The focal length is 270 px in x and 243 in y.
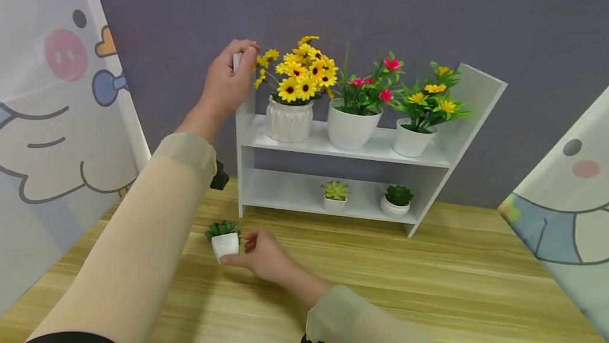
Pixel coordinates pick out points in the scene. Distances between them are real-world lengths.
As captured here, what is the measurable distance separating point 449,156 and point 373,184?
0.710 ft

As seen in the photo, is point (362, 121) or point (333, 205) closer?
point (362, 121)

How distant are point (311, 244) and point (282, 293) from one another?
0.466 feet

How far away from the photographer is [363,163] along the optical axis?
2.352 feet

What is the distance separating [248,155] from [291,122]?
0.252 metres

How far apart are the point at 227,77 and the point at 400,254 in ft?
1.708

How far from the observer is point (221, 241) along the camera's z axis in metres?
0.513

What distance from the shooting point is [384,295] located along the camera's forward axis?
1.616 feet

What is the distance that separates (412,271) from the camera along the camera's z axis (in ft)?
1.821

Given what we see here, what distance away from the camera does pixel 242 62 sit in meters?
0.416

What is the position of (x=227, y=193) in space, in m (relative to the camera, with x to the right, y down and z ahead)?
(-0.205, 0.064, 0.703)

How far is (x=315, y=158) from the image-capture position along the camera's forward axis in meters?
0.700

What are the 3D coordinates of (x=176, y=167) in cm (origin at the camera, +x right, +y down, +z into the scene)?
(-15.6, -0.6, 31.9)

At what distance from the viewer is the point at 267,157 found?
2.306ft

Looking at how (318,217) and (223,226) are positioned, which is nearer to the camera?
(223,226)

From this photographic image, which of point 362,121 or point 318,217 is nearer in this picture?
point 362,121

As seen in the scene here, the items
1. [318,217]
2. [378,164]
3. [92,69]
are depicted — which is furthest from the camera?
[378,164]

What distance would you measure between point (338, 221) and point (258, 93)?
37.9cm

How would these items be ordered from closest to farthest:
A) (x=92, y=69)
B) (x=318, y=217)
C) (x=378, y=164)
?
(x=92, y=69) < (x=318, y=217) < (x=378, y=164)

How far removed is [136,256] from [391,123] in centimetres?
47.5

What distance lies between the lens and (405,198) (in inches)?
23.87

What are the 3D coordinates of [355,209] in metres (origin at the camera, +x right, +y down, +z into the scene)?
(0.117, 0.097, 0.628)

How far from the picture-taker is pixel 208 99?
396mm
